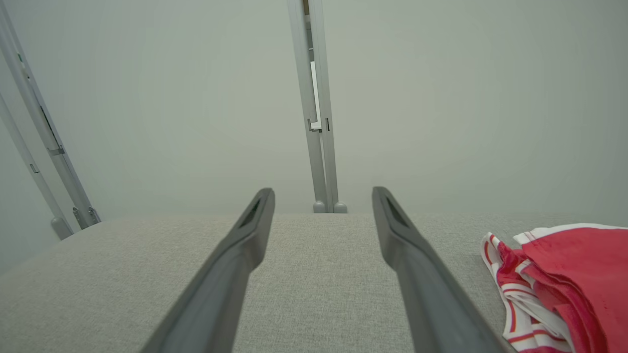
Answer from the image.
Along the viewing direction, how far away is the point at (248,219) in m? Return JSON.
=> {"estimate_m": 0.093}
Length of the straight line joining the point at (52,171) and the point at (281,335) in m? Return JSON.
=> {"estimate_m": 1.216}
From this vantage point, how far off is the point at (575,262) in m? Return JSON.
=> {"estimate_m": 0.205}
